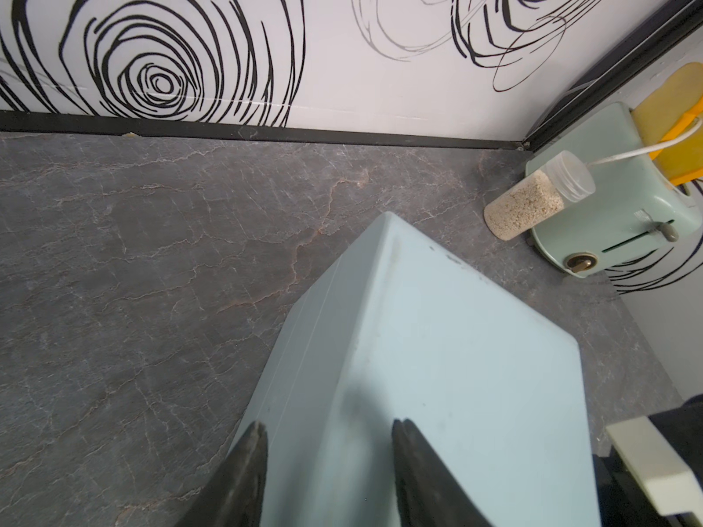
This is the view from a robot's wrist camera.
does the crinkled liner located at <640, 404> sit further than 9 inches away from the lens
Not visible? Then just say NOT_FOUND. NOT_FOUND
Say whether the spot at <322, 381> is located less than 2 inches from the camera that shot this. no
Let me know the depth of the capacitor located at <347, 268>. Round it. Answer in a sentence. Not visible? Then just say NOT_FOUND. NOT_FOUND
